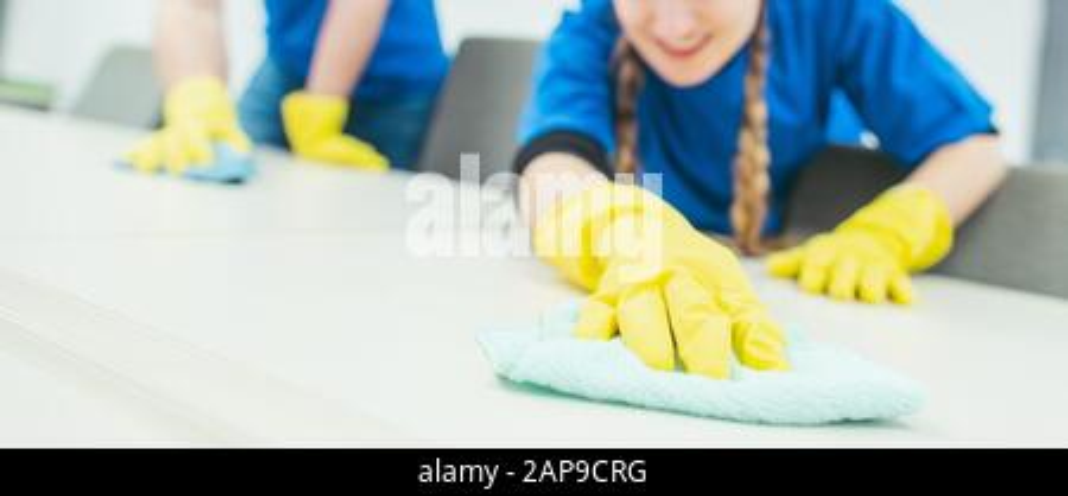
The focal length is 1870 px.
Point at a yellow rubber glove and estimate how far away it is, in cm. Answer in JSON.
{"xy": [658, 283], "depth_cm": 132.8}
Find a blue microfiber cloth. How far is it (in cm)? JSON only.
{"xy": [694, 395], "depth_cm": 117.0}
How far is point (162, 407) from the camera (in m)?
1.125
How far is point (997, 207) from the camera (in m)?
1.934
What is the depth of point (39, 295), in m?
1.331
